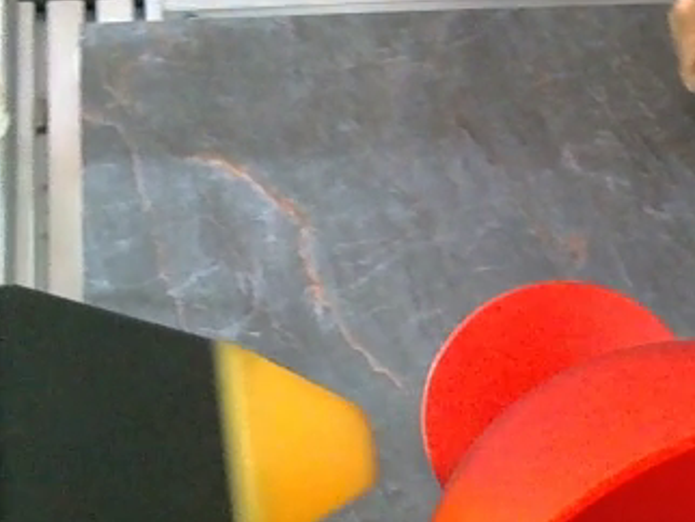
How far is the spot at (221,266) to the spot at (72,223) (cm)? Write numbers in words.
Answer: nine centimetres
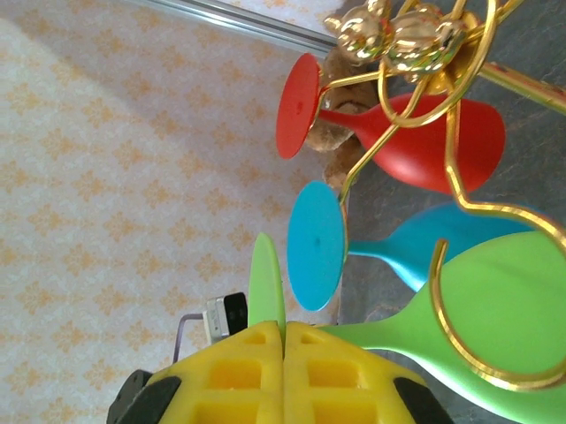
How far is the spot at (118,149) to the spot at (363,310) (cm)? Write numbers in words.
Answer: fifty-seven centimetres
